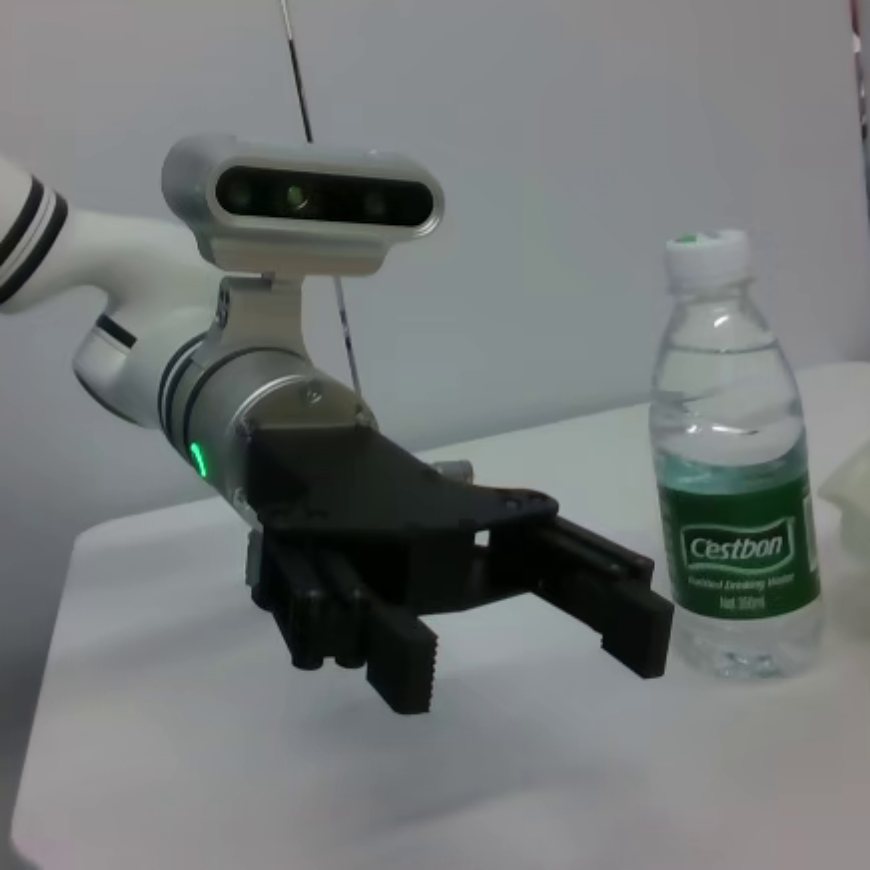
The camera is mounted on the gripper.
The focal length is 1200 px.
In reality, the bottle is 2 in wide.
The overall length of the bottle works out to 7 in.
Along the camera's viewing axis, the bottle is 18 in out.
